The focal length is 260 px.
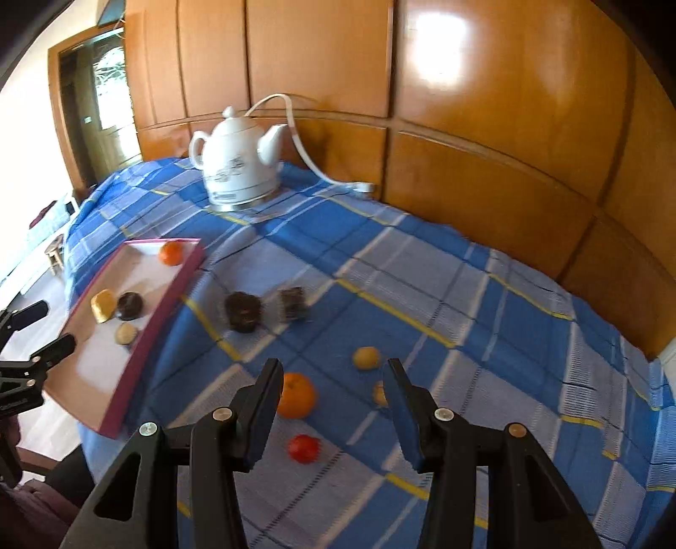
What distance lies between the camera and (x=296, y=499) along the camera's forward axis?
0.164 meters

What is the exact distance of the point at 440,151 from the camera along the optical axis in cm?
36.3

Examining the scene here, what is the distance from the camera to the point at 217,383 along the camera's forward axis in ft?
0.763

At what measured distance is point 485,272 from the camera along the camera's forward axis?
349 millimetres

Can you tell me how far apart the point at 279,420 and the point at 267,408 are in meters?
0.148

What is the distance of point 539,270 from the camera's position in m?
0.364

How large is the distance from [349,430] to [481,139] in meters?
0.436

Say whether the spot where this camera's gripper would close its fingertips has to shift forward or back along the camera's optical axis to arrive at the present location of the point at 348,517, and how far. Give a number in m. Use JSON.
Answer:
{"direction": "forward", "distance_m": 0.025}

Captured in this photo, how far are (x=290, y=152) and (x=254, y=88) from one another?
0.678 ft

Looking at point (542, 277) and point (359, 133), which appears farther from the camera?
point (359, 133)

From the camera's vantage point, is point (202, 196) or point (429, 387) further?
point (202, 196)

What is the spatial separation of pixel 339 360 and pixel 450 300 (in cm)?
16.4

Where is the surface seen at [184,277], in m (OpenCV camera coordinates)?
(-0.202, -0.024, 0.312)

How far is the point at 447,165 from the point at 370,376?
36.1 centimetres

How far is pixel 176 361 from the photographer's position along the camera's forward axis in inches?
9.08

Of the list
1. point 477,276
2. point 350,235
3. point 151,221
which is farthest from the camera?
point 151,221

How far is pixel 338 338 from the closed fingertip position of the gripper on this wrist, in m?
0.151

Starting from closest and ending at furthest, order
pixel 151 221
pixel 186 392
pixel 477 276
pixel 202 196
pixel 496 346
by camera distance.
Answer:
pixel 186 392 → pixel 496 346 → pixel 477 276 → pixel 151 221 → pixel 202 196

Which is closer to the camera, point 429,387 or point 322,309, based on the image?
point 429,387

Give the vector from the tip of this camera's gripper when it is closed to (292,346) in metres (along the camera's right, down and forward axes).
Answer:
(-0.044, 0.018, 0.141)

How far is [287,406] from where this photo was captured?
20.0 cm

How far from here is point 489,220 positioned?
1.254 ft

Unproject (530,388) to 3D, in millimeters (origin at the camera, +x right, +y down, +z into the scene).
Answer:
(231, 109, 225)

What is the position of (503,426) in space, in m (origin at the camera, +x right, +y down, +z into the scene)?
(0.176, 0.136, 0.201)

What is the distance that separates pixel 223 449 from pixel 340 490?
0.550ft

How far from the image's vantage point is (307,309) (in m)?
0.305

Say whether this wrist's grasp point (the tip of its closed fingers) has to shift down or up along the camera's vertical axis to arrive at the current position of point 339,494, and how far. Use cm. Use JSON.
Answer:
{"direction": "down", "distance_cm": 12.9}
